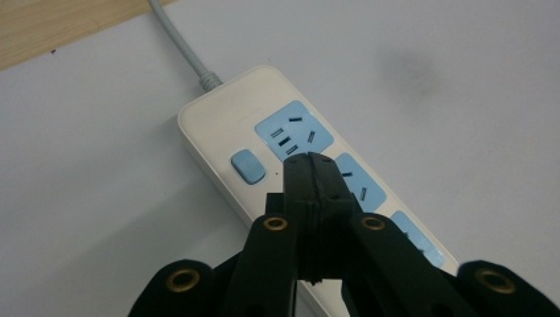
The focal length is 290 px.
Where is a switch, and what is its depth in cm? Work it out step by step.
Location: (246, 164)
Endpoints: (235, 153), (261, 179)
Span in pixels = √((261 - 235)² + (179 - 153)²) = 37 px
Real span ≈ 1.9 cm
Depth = focal length × real span / span in pixels = 290 × 1.9 / 37 = 14.9 cm
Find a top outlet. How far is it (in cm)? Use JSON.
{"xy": [291, 134], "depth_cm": 15.9}
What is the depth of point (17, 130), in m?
0.166
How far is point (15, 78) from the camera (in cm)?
17.7
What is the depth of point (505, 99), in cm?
23.9
